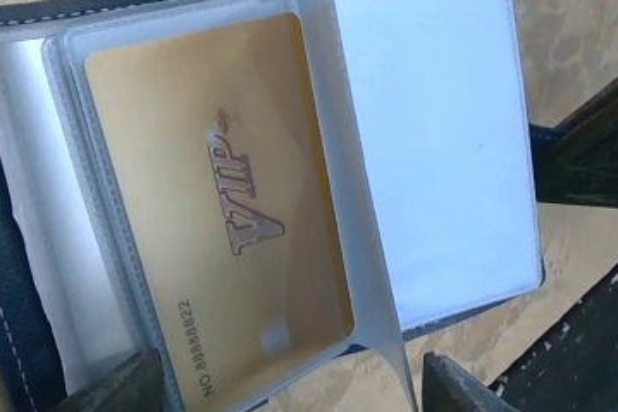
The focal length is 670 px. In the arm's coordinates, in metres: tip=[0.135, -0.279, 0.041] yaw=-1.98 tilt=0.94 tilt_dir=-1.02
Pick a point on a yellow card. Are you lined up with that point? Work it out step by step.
Yellow card: pixel (207, 114)
Going straight down, the gripper lands at: (254, 354)
Gap right in the picture ≈ -0.013 m
Gap up in the picture ≈ 0.054 m
Picture right, in the arm's axes = (cos(yaw), sin(yaw)) = (cos(-1.98), sin(-1.98)) = (-0.398, -0.917)
Picture up, in the arm's axes = (-sin(yaw), cos(yaw)) = (0.917, -0.398)
Move = gap right × picture right + gap up × picture up = -0.013 × (-0.398, -0.917) + 0.054 × (0.917, -0.398) = (0.055, -0.010) m
New position = tip + move = (0.135, -0.279) + (0.055, -0.010) = (0.190, -0.289) m
Length of the move = √(0.055² + (-0.010)²) = 0.056 m
Lined up (within 0.02 m)? 0.056 ≥ 0.02, so no
